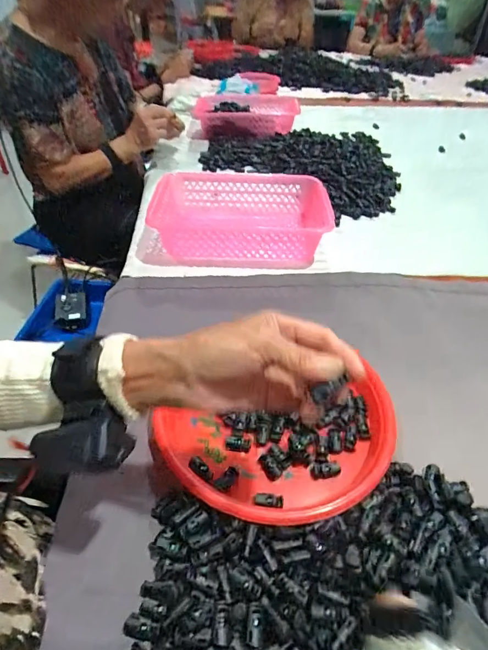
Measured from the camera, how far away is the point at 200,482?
0.372 m

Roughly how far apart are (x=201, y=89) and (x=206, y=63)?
41.1cm

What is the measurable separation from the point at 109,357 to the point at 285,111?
1102 mm

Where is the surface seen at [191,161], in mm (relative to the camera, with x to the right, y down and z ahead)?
(-144, -447, 1077)

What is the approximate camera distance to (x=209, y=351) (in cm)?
25.5

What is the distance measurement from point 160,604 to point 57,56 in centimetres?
99.4

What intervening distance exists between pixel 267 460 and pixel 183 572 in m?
0.125

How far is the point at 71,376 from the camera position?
27.8 cm

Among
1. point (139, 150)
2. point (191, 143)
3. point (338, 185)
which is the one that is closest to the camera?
point (338, 185)

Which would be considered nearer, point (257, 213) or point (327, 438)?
point (327, 438)

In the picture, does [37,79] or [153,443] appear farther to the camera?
[37,79]

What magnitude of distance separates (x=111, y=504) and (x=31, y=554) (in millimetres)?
74

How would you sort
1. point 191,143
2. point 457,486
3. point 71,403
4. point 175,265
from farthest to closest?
point 191,143, point 175,265, point 457,486, point 71,403

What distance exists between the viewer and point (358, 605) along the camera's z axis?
30.2cm

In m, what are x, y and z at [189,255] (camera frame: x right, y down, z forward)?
(-0.095, -0.122, 0.686)

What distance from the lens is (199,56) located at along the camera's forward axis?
1.975m

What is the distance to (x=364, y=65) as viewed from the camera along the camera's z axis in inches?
80.76

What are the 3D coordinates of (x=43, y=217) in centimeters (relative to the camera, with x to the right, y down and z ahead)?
(-53.6, -28.8, 105.1)

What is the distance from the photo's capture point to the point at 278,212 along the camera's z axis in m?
0.794

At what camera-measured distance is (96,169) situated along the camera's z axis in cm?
92.2

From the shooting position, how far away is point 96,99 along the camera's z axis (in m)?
0.924

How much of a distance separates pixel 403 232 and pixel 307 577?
2.187 ft

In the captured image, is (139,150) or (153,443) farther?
(139,150)
